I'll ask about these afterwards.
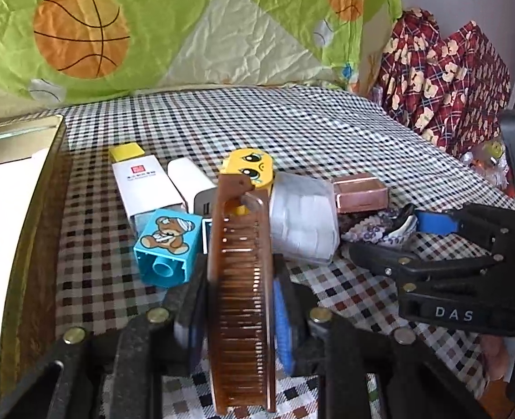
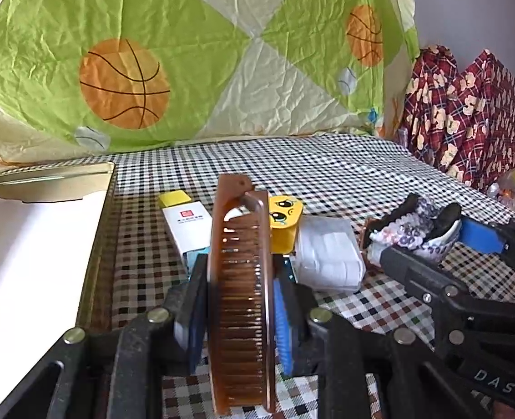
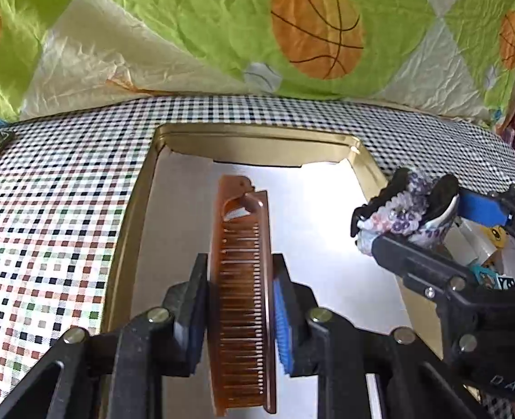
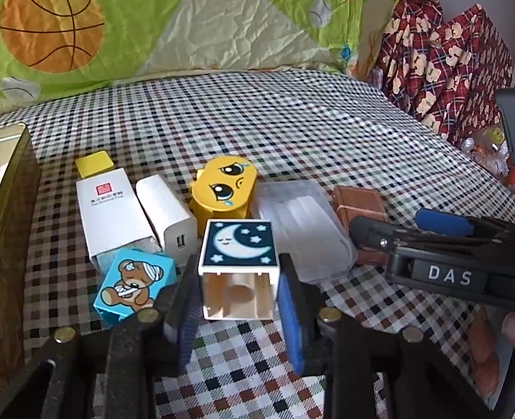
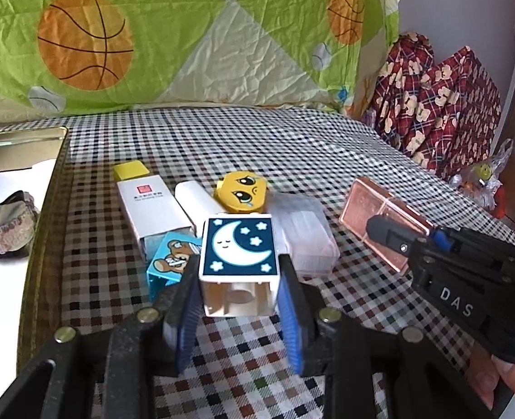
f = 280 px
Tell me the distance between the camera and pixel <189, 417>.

Pixel <189, 417> sits about 10.6 cm away.

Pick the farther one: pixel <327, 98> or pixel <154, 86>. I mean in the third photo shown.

Pixel <327, 98> is further away.

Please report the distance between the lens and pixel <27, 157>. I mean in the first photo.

It's 22.5 cm away.

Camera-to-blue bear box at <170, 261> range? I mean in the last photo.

Depth: 14.9 cm.

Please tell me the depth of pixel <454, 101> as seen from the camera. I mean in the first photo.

It's 66.1 cm away.

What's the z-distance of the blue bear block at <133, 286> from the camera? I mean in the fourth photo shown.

Looks like 11.9 cm.

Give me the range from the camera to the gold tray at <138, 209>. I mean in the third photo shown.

I'd say 18.9 cm.

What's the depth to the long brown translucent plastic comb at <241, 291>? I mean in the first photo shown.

Around 10.1 cm.

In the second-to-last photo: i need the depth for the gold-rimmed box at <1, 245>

It's about 10.8 cm away.

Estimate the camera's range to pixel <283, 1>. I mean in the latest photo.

It's roughly 41.8 cm from the lens.

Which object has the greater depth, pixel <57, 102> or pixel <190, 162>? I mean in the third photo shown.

The more distant is pixel <57, 102>.

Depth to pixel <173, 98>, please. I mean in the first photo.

I'd say 42.8 cm.

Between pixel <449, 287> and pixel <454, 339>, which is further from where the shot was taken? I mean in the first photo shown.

It would be pixel <454, 339>.

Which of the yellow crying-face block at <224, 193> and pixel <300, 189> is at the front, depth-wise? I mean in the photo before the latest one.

Should be the yellow crying-face block at <224, 193>.

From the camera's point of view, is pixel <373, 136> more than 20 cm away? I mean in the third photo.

yes

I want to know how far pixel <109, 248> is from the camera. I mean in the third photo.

It's about 19.3 cm away.

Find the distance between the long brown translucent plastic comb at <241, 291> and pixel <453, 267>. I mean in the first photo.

That's roughly 11.7 cm.

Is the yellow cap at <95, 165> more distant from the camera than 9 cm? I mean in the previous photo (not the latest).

yes

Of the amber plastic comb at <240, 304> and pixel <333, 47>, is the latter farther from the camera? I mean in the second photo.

yes

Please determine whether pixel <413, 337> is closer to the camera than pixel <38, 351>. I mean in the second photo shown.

yes

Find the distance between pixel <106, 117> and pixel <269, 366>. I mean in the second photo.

Close to 44.1 cm.

